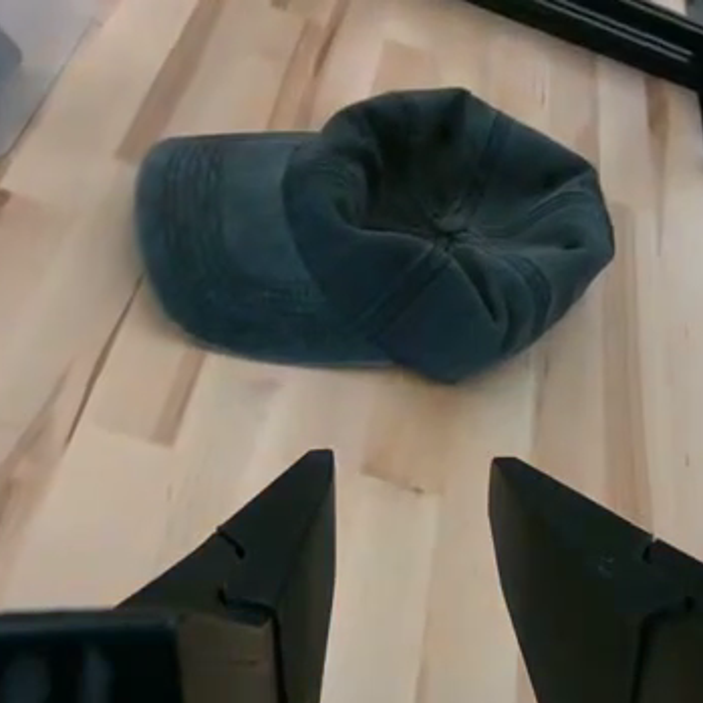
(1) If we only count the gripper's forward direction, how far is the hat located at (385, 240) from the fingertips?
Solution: 23.9 cm
